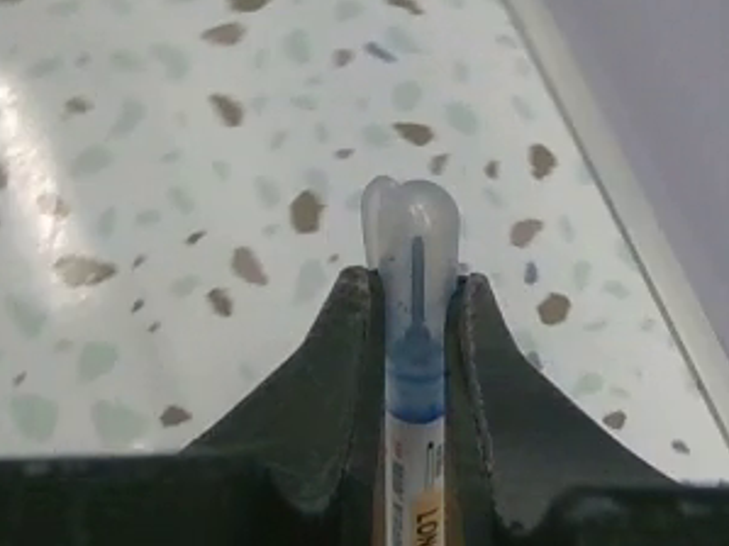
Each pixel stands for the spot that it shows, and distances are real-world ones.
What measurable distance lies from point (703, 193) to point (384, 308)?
0.410 m

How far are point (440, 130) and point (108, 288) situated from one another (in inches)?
7.04

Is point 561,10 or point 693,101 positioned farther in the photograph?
point 561,10

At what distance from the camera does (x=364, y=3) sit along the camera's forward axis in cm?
49.9

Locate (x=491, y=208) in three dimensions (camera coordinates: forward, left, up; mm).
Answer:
(479, -64, 33)

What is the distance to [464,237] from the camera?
472 millimetres

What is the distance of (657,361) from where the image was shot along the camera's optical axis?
0.473 metres

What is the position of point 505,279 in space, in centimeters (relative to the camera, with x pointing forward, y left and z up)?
(46.9, -7.0, -0.2)

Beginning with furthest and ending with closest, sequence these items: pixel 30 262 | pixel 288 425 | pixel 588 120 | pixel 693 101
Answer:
pixel 588 120, pixel 693 101, pixel 30 262, pixel 288 425

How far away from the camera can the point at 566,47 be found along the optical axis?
0.522 metres

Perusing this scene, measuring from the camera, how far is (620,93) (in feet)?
1.693

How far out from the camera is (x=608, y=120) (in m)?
0.513

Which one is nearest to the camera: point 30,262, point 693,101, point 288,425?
point 288,425

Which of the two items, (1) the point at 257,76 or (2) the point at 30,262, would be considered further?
(1) the point at 257,76

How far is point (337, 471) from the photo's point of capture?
76 mm

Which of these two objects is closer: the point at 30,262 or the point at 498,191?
the point at 30,262

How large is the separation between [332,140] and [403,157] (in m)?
0.036

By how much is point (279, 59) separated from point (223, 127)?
4.8cm

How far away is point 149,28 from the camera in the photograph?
47.0cm

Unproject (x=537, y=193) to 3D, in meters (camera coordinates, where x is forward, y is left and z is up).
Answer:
(0.487, -0.089, 0.041)

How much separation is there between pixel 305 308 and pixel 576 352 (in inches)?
5.23

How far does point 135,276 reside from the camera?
43.5cm

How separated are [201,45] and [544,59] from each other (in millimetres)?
184
